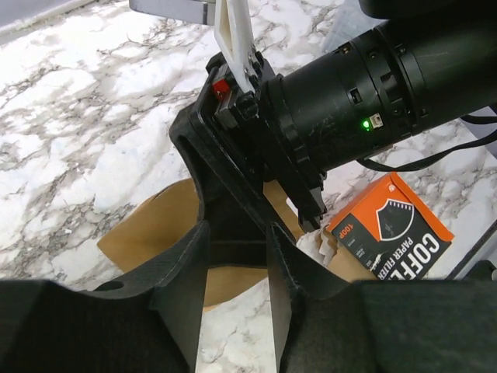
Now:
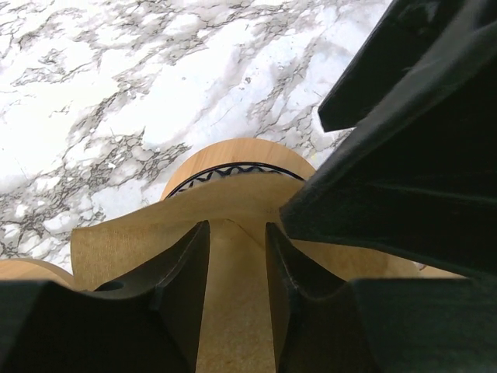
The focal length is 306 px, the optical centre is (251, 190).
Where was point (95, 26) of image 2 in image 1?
[43, 121]
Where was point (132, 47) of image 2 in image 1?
[77, 134]
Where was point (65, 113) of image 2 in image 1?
[21, 194]
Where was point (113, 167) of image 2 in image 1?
[70, 232]
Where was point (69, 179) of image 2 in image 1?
[29, 249]
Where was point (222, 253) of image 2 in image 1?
hidden
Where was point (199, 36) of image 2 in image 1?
[132, 119]
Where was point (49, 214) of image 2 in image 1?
hidden
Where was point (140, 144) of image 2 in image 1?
[92, 209]
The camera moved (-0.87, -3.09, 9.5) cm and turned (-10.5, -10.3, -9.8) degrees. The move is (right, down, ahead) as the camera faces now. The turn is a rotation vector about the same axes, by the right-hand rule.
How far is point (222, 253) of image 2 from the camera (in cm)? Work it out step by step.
Match in image 1: hidden, so can't triangulate
Depth ≈ 15.6 cm
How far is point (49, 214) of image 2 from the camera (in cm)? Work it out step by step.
Match in image 1: hidden, so can't triangulate
Depth ≈ 34.0 cm
